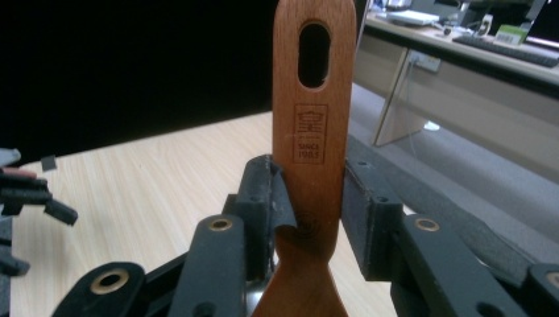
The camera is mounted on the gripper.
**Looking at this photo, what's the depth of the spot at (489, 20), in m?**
1.579m

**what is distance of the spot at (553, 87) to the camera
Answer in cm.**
82.4cm

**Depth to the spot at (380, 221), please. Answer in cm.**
6.9cm

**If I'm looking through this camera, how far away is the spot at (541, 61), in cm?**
124.7cm

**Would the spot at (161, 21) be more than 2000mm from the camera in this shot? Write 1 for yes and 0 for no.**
0

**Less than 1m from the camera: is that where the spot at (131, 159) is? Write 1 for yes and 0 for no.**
1

